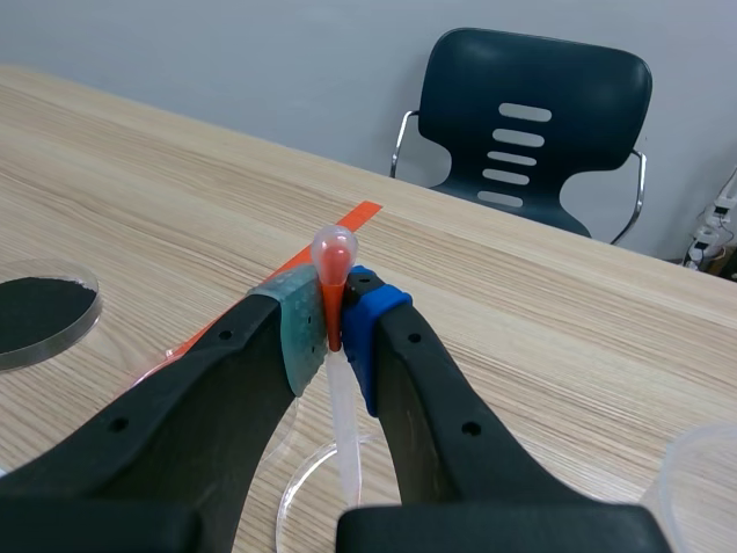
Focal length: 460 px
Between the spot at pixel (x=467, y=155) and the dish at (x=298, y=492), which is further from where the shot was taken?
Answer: the spot at pixel (x=467, y=155)
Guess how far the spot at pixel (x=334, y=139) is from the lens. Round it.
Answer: About 42 inches from the camera.
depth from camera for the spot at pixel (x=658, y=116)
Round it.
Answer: 41 inches or so.
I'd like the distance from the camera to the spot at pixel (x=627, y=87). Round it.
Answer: The depth is 32 inches.
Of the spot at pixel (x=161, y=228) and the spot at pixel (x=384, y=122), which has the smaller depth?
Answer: Pretty sure it's the spot at pixel (x=161, y=228).
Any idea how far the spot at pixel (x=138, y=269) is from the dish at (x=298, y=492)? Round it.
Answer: That's roughly 8 inches.
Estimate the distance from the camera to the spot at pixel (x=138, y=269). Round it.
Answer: 13 inches.
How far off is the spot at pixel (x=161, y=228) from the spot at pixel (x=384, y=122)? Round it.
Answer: Estimated: 30 inches.
